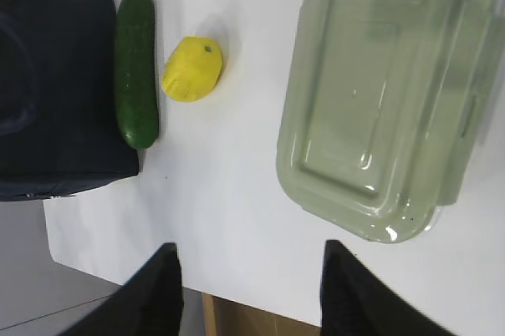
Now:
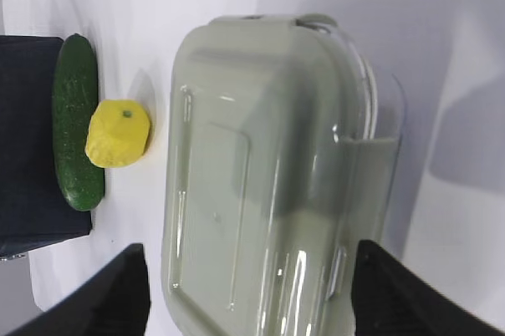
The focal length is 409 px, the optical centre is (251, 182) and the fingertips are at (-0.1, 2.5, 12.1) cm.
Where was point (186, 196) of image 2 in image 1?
[320, 85]
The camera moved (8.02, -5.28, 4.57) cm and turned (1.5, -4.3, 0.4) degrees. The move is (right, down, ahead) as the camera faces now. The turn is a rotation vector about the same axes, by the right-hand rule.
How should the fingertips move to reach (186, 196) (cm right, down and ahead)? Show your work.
In image 1: (320, 85)
Lens distortion: small
With the camera's turn undone = (320, 85) rotated by (-1.5, 4.3, -0.4) degrees = (351, 94)
Parallax in x = 351 - 186 = 165 px
Pixels from centre = 351 - 251 = 100 px
Depth = (focal length · move right - pixels from centre · move ahead) / parallax = (409 · 8.02 - 100 · 4.57) / 165 = (3280.18 - 457) / 165 = 2823.18 / 165 = 17.1 cm
Right of the camera = (x - centre x) · depth / focal length = (186 - 251) · 17.1 / 409 = -2.7 cm
Down from the camera = (y - centre y) · depth / focal length = (196 - 182) · 17.1 / 409 = 0.6 cm
From the fingertips = (right, down, depth) - fingertips = (-2.7, 0.6, 17.1) - (-0.1, 2.5, 12.1) = (-2.6, -1.9, 5.0) cm
Between the fingers? no
